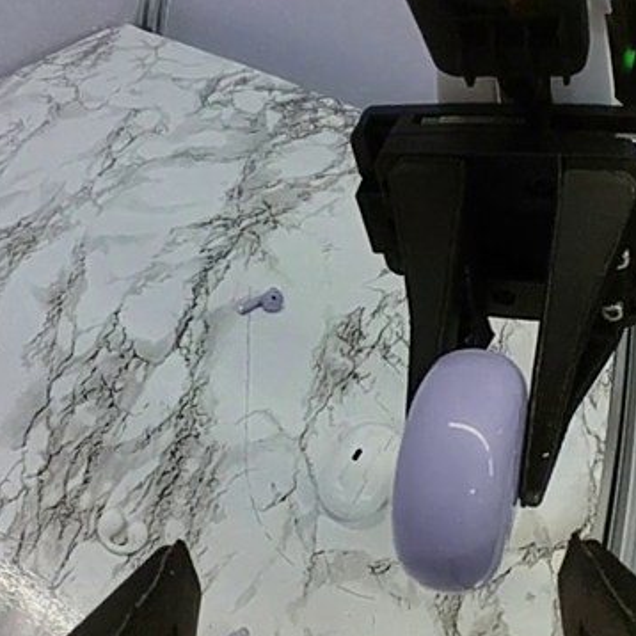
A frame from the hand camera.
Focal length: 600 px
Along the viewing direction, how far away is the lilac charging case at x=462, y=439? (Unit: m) 0.106 metres from the camera.
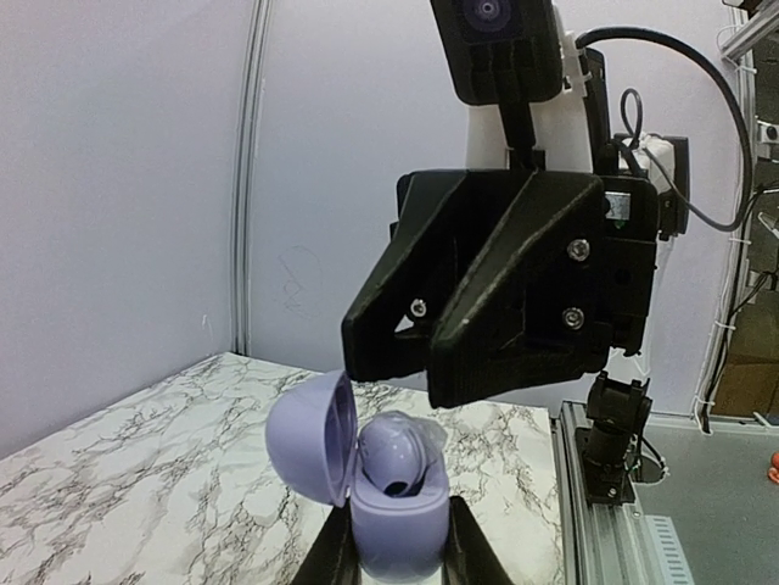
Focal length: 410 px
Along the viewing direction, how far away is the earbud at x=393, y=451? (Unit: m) 0.077 metres from the camera.
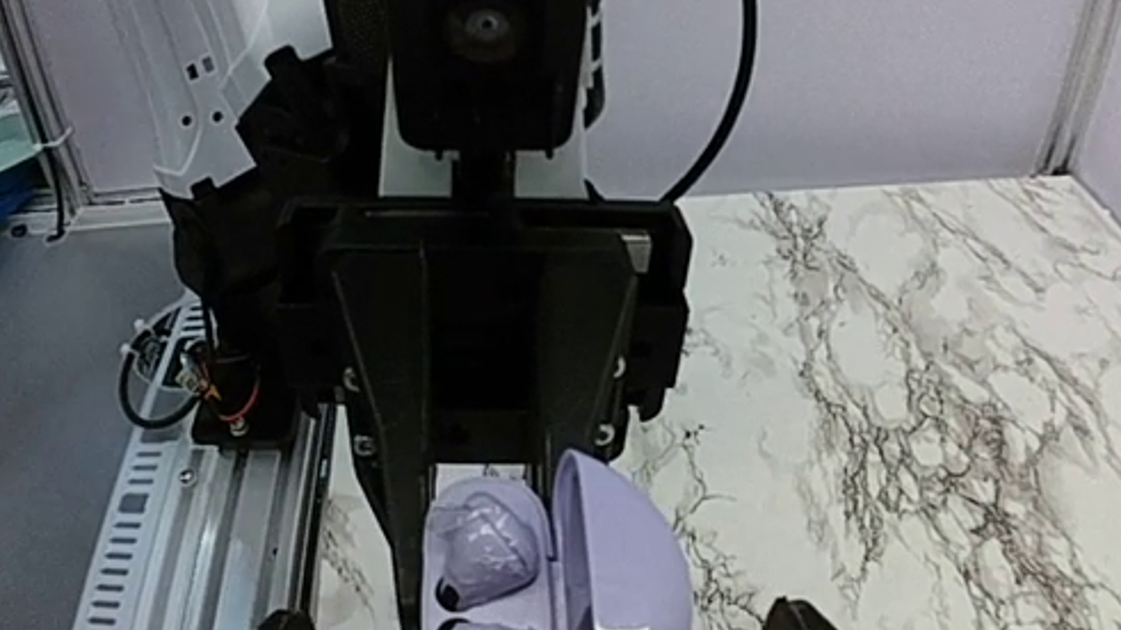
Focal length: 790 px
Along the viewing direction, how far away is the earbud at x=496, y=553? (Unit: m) 0.111 metres from the camera.
